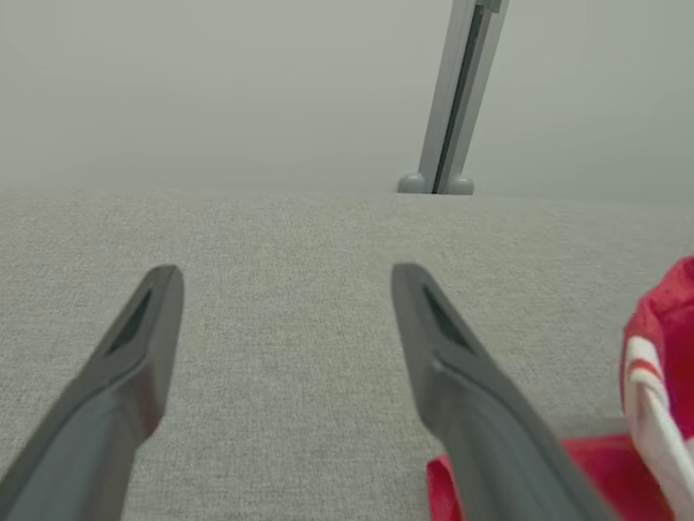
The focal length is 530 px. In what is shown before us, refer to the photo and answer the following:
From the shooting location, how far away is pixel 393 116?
74.3 cm

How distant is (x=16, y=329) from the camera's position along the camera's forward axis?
0.263 m

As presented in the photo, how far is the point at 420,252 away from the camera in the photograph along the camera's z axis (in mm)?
363

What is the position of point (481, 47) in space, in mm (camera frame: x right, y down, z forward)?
(178, -285, 707)

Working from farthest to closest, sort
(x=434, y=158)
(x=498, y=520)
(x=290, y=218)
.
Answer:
(x=434, y=158), (x=290, y=218), (x=498, y=520)

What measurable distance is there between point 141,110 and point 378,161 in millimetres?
345

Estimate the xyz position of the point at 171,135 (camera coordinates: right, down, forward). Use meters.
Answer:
(-0.248, -0.176, 0.716)

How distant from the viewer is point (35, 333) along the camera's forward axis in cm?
26.1

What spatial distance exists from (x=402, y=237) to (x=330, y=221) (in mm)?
55

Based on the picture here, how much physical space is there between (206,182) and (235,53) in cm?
19.3

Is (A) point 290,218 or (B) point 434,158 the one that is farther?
(B) point 434,158

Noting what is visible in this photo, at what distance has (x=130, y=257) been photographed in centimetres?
32.6

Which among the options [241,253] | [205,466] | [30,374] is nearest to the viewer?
[205,466]

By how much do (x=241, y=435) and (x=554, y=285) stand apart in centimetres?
21.9

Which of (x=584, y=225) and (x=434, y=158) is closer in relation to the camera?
(x=584, y=225)

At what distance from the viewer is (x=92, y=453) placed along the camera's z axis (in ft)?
0.205

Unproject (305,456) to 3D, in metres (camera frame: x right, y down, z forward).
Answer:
(-0.018, 0.082, 0.220)

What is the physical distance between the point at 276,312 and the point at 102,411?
225 mm

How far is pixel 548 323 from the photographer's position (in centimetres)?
30.8

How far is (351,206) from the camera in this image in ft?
1.388

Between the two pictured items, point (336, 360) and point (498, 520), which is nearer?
point (498, 520)

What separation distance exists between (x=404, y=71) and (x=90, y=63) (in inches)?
16.37

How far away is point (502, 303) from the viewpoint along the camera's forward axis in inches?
12.57
